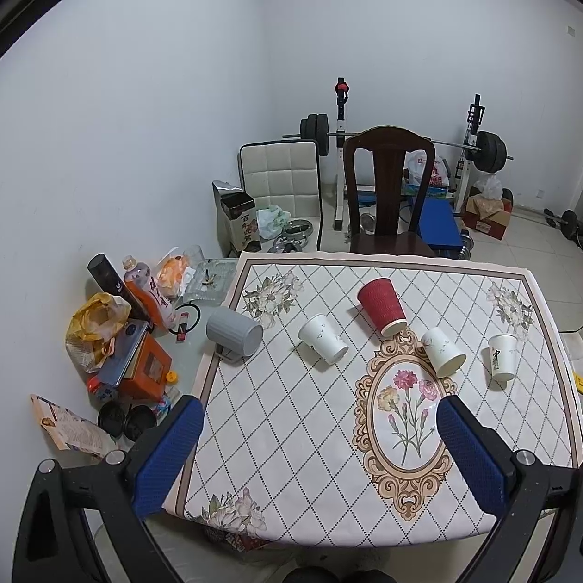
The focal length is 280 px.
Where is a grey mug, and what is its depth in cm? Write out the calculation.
Pixel: (234, 332)
Edges: (206, 324), (259, 347)
Span in the image = sqrt((259 - 206)**2 + (347 - 324)**2) = 58 px
Actual span ~ 12.5 cm
Depth = focal length * actual span / span in the image = 280 * 12.5 / 58 = 60.3 cm
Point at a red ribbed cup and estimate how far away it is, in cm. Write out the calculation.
Pixel: (381, 302)
Edges: (370, 281), (393, 335)
Span in the image = sqrt((393 - 370)**2 + (335 - 281)**2) = 59 px
Actual span ~ 12.8 cm
Depth = focal length * actual span / span in the image = 280 * 12.8 / 59 = 60.7 cm
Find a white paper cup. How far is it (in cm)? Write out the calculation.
Pixel: (323, 338)
Edges: (307, 321), (339, 360)
Span in the image = sqrt((339 - 307)**2 + (360 - 321)**2) = 50 px
Actual span ~ 10.1 cm
Depth = focal length * actual span / span in the image = 280 * 10.1 / 50 = 56.6 cm
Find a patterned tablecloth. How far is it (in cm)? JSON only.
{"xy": [297, 444], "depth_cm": 48.5}
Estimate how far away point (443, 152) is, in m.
1.973
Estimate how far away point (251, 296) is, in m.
0.717
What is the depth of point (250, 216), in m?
1.140
